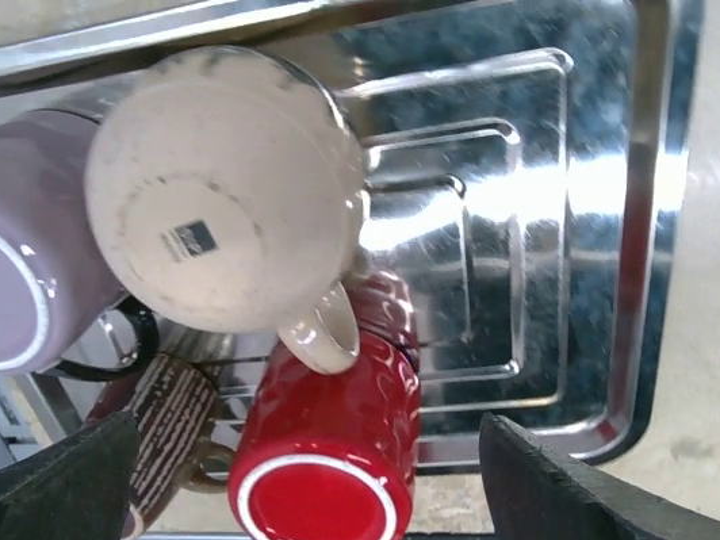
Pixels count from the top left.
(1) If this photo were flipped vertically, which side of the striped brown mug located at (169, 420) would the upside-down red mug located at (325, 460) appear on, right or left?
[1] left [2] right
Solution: 2
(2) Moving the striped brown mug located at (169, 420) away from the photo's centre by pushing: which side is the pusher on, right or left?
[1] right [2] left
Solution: 1
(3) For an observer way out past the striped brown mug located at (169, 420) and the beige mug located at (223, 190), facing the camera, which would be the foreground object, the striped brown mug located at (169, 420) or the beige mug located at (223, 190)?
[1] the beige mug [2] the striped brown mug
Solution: 2
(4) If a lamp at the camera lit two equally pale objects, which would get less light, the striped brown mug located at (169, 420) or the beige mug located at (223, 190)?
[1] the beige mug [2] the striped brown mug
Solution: 2
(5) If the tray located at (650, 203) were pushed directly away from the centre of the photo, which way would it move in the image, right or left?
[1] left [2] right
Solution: 2
